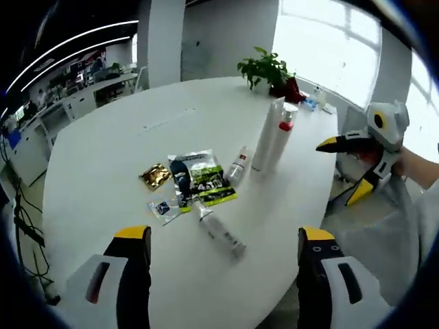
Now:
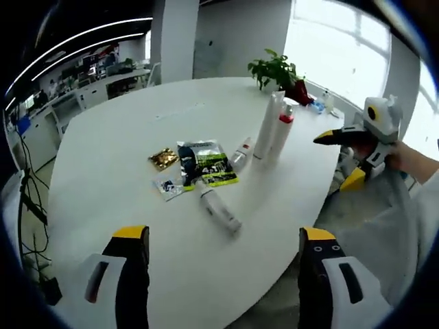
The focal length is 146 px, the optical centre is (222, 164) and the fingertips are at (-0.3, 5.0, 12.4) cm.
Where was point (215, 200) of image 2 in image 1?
[216, 223]
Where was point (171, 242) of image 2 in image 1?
[173, 270]
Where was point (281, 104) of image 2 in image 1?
[281, 111]
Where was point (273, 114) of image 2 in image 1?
[273, 121]
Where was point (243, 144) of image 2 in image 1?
[240, 155]
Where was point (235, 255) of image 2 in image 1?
[241, 277]
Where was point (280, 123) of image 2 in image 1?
[279, 131]
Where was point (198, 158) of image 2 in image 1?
[192, 174]
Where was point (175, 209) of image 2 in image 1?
[173, 234]
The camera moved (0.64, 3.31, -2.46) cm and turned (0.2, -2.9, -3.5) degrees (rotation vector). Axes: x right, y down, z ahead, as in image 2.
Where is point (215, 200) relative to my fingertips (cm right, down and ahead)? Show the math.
Same point in image 1: (216, 223)
Lens distortion: too large to triangulate
Depth by eye: about 24.1 cm
Right of the camera: about -1.3 cm
Down from the camera: about 6.1 cm
From the fingertips = (right, down, depth) - fingertips = (-1.3, 6.1, 24.1) - (-0.3, 5.0, 12.4) = (-1.0, 1.1, 11.7) cm
Between the fingers? no
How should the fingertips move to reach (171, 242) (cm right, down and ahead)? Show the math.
Same point in image 1: (173, 270)
Lens distortion: too large to triangulate
Depth by eye: about 20.2 cm
Right of the camera: about -8.4 cm
Down from the camera: about 12.8 cm
From the fingertips = (right, down, depth) - fingertips = (-8.4, 12.8, 20.2) - (-0.3, 5.0, 12.4) = (-8.1, 7.8, 7.8) cm
Between the fingers? no
